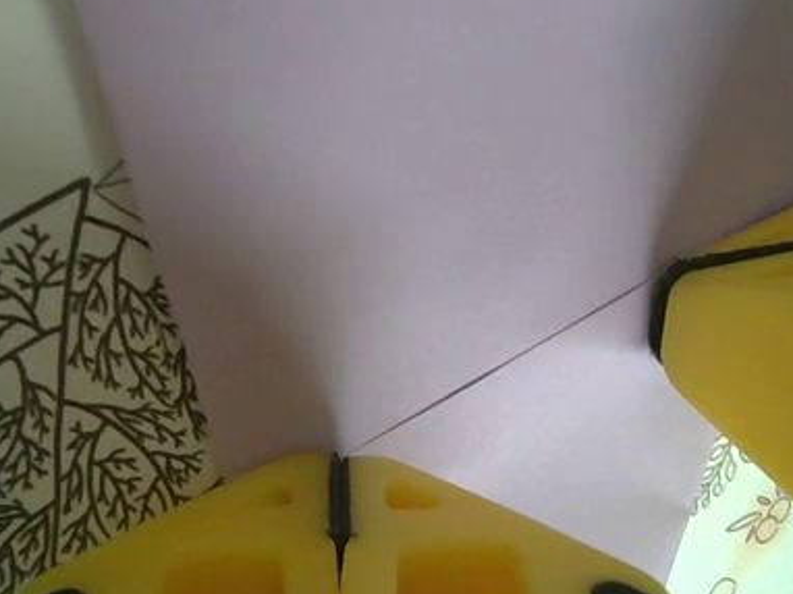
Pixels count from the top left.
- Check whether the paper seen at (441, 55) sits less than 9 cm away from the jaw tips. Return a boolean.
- true
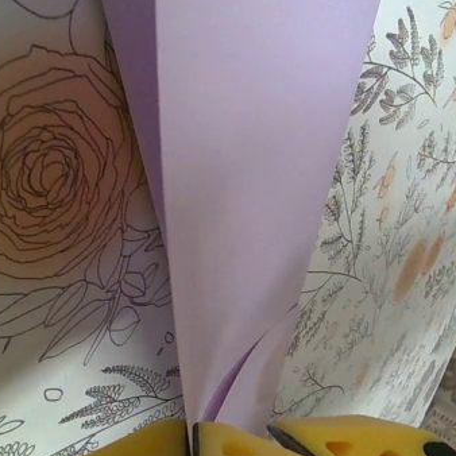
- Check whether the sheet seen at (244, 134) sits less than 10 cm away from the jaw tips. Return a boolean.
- true
